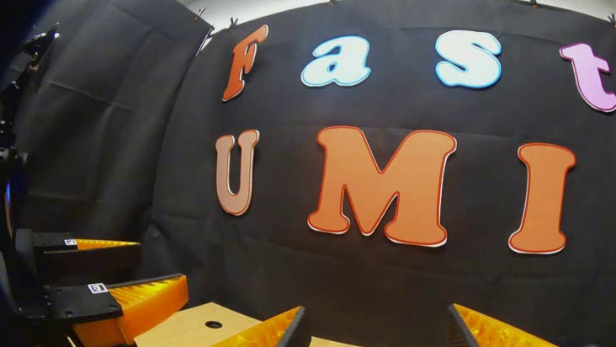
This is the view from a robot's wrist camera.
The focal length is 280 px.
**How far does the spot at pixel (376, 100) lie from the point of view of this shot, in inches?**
29.2 in

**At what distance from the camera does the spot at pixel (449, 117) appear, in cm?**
62.9 cm

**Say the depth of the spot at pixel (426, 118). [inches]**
26.0 in

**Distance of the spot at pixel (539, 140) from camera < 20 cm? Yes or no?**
no

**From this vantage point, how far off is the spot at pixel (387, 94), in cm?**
73.1 cm

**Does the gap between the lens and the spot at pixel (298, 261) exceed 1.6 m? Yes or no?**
no

